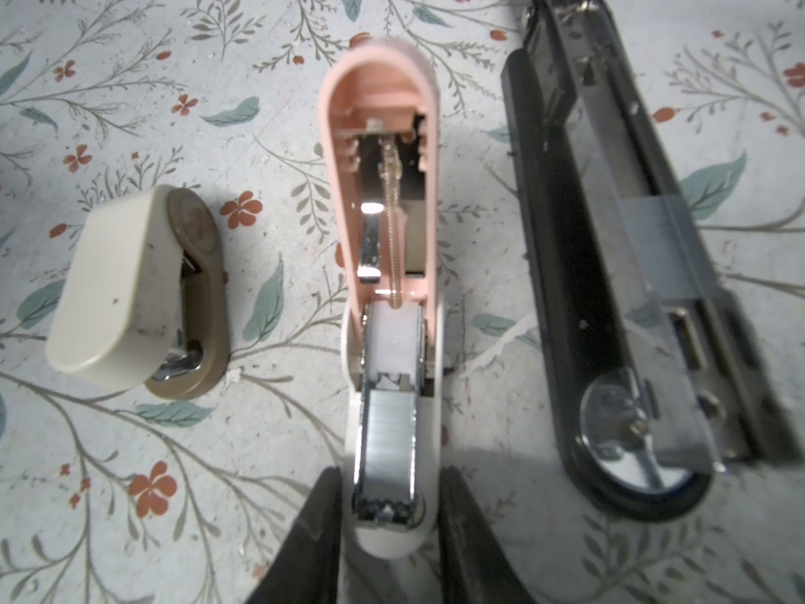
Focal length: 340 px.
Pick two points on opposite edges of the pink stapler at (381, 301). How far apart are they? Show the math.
Actual size ≈ 10.8 cm
Opposite edges: (377, 40), (386, 557)
Apparent size = sqrt((386 - 377)^2 + (557 - 40)^2) = 517 px
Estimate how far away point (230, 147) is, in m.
0.15
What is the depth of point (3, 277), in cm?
14.3
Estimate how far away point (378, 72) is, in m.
0.06
